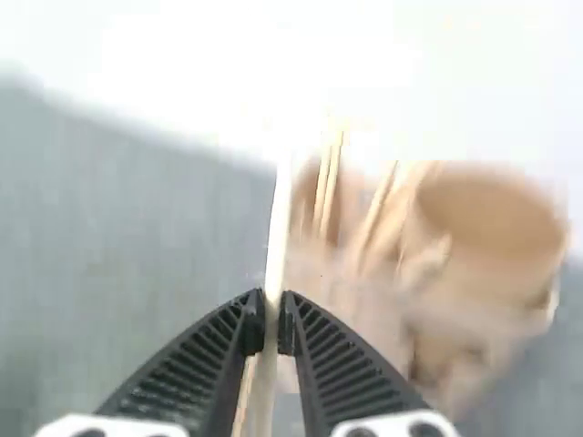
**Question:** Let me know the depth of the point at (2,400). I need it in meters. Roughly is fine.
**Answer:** 0.31 m

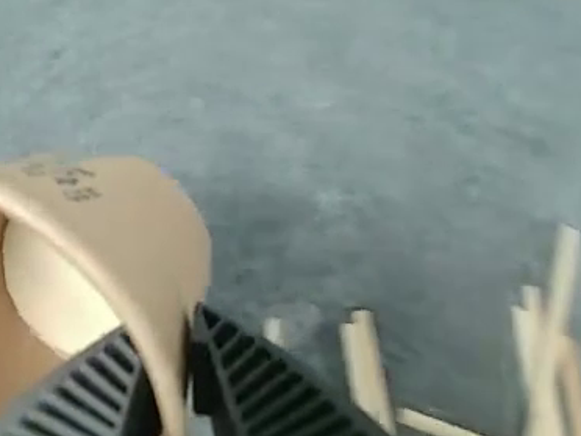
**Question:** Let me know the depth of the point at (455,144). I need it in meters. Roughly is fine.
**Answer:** 0.30 m

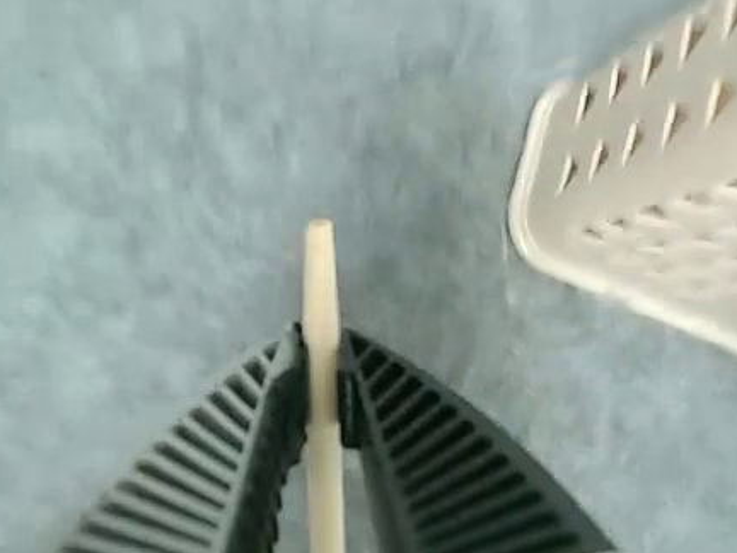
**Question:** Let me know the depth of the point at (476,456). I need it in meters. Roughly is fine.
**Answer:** 0.10 m

